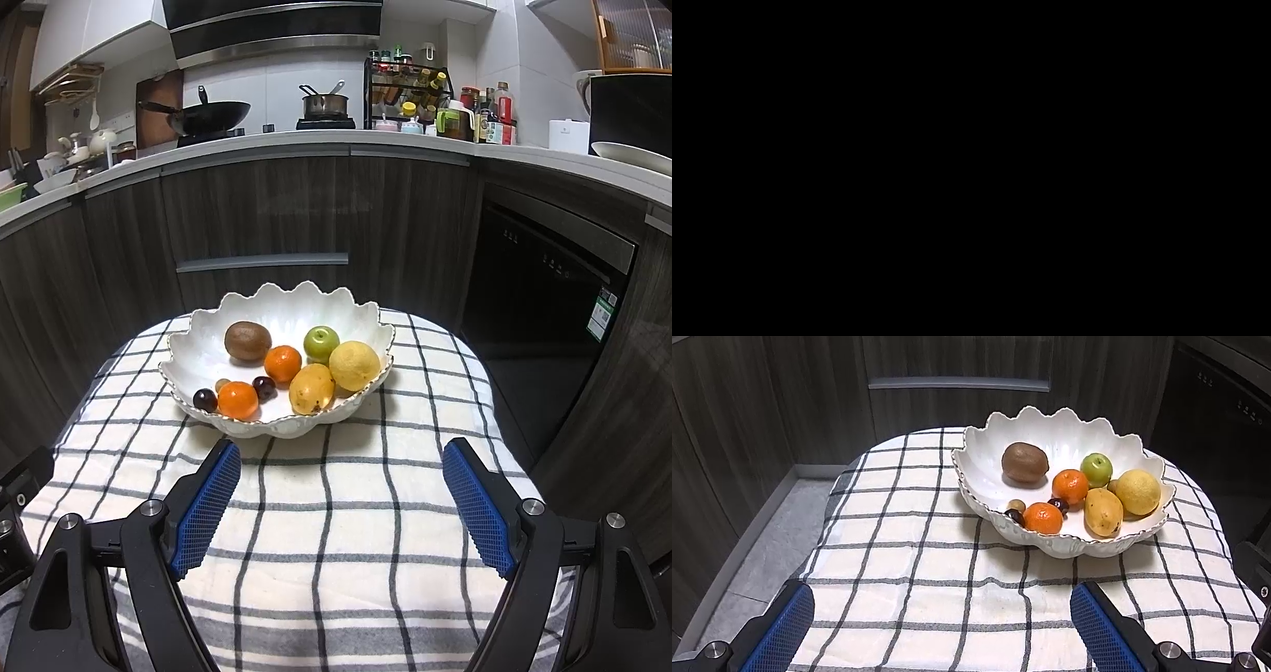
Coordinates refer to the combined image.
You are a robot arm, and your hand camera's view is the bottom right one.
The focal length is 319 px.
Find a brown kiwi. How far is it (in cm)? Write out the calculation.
Position in the image: (1025, 463)
Endpoints: (1001, 457), (1046, 472)
Apparent size = √((1046 − 1001)² + (472 − 457)²) = 47 px
Actual size ≈ 6.3 cm
Distance = focal length × actual size / apparent size = 319 × 6.3 / 47 = 42.8 cm
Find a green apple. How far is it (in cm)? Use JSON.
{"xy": [1096, 469], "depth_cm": 38.7}
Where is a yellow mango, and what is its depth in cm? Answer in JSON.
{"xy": [1103, 512], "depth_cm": 32.9}
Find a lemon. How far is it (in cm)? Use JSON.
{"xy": [1138, 493], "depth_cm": 32.0}
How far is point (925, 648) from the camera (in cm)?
25.7
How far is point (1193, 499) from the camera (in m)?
0.392
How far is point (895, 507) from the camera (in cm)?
41.0
